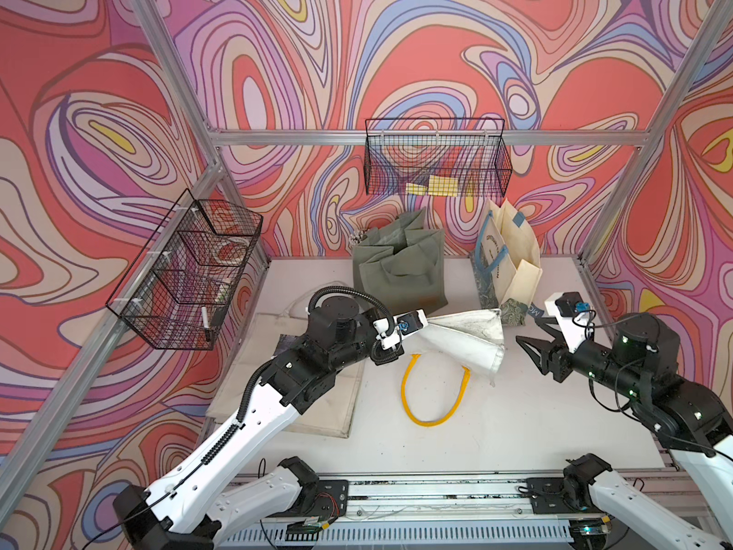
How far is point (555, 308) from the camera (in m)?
0.52
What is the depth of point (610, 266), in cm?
113.1
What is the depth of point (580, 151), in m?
0.97
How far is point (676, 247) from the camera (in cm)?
83.9
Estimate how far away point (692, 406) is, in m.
0.42
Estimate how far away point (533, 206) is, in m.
1.12
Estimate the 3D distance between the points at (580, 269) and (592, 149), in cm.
43.5
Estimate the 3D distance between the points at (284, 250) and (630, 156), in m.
1.16
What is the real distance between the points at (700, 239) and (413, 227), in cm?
67.7
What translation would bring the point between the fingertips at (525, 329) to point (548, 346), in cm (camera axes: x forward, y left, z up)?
-8.7, -0.7, -1.7
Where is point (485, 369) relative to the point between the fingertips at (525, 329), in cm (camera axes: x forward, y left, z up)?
4.4, 6.6, -8.5
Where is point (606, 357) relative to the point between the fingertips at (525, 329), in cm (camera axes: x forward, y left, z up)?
-11.4, -8.5, -2.9
